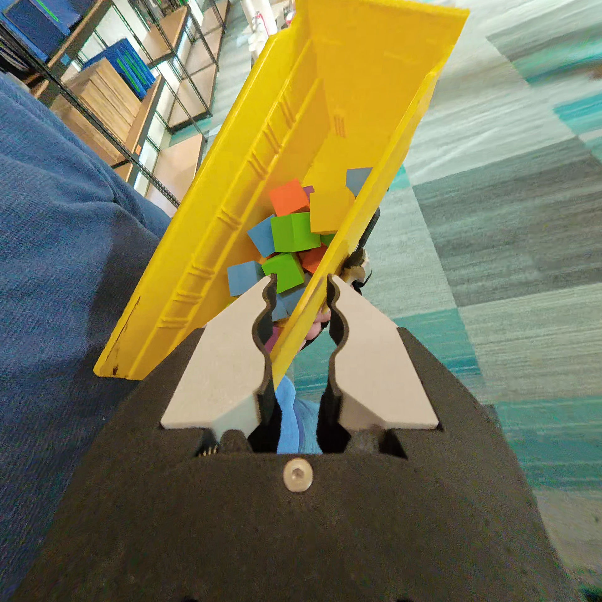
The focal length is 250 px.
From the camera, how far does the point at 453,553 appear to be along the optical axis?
0.04 meters

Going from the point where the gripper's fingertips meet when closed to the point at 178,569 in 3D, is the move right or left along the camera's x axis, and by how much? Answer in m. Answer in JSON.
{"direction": "left", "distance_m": 0.019}

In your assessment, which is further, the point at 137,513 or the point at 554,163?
the point at 554,163

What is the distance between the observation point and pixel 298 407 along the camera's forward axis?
398mm

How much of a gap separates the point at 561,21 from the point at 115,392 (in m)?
3.46

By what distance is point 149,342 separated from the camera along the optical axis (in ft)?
0.59

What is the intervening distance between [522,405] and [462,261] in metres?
0.74

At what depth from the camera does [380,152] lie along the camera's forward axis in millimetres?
229

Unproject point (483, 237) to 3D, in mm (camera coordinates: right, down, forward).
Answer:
(1018, -353, 1412)

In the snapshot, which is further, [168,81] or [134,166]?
[168,81]

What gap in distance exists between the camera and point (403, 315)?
1.38 metres

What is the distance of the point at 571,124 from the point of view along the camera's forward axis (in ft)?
5.00

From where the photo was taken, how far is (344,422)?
75 mm

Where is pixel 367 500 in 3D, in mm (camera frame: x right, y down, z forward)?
(12, 36, 46)

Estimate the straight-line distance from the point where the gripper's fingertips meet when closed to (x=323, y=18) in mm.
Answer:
169

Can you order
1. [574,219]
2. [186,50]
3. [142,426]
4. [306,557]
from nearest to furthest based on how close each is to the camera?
[306,557]
[142,426]
[574,219]
[186,50]

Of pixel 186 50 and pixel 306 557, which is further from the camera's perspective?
pixel 186 50

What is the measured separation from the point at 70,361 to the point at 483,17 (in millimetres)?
3681

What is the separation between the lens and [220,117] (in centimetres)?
300.1

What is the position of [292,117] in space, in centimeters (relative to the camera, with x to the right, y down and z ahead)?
(-0.7, -14.5, 20.0)

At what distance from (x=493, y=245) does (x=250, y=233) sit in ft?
5.33

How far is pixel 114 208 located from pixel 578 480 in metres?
1.55

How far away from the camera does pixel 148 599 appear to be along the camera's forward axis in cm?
3.6

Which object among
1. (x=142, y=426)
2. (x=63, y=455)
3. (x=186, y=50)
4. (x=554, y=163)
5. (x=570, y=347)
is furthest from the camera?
(x=186, y=50)

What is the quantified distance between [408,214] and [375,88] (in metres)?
1.64

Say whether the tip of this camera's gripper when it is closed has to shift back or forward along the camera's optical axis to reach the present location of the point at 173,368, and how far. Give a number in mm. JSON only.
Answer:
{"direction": "back", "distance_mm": 76}

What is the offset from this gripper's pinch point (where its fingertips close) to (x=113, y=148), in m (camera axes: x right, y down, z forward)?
(-1.318, -1.052, 1.618)
